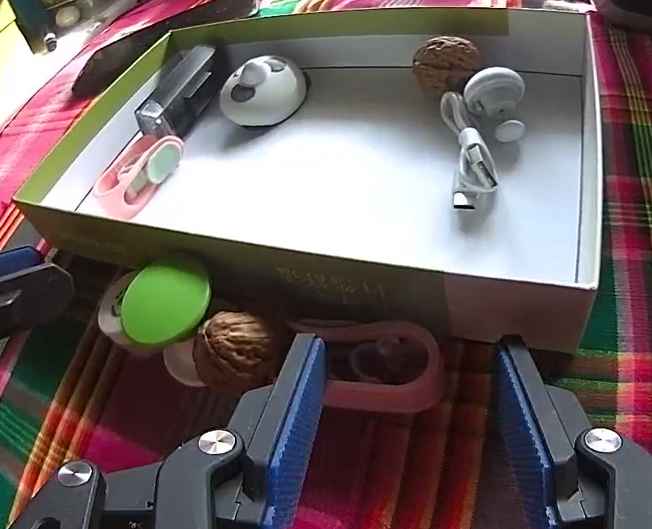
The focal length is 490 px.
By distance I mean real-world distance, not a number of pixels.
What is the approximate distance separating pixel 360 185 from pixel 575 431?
0.433 ft

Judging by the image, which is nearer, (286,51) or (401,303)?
(401,303)

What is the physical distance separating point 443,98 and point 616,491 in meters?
0.17

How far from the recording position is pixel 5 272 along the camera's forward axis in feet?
0.57

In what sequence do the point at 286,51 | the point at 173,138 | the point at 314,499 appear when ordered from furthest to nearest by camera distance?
1. the point at 286,51
2. the point at 173,138
3. the point at 314,499

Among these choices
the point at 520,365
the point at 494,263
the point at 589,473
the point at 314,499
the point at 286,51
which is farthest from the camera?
the point at 286,51

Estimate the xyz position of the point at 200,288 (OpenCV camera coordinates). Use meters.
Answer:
(-0.037, 0.007, 0.143)

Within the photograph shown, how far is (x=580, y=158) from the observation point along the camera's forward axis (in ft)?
0.55

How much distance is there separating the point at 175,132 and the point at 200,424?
146 millimetres

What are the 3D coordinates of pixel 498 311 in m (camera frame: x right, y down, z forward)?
(0.044, 0.013, 0.121)

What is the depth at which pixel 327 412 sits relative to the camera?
0.464 feet

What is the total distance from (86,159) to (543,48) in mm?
235

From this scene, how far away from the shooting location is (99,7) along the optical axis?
0.51 meters

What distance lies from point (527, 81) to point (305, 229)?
0.12m

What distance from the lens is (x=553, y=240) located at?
0.15 meters

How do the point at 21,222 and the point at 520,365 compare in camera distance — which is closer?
the point at 520,365

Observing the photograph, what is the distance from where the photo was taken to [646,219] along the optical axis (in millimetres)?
146

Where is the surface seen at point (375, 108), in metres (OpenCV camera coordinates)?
(0.022, -0.071, 0.218)

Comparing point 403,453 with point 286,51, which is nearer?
point 403,453

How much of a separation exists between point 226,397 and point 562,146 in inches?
6.10

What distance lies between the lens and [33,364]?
0.19 meters

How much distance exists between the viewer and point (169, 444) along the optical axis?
148 mm

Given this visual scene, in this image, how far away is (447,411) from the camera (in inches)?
5.17
